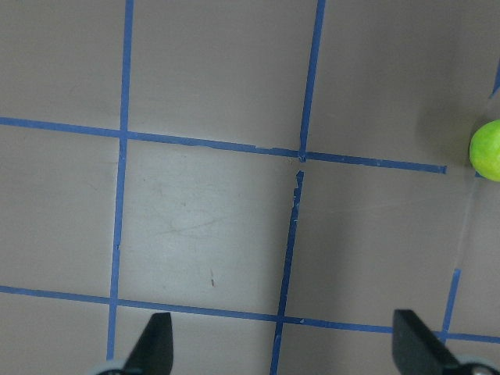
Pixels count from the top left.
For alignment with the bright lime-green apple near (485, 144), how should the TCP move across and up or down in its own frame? 10.7 in right, then 3.2 in up.
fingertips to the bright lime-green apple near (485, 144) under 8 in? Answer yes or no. No.
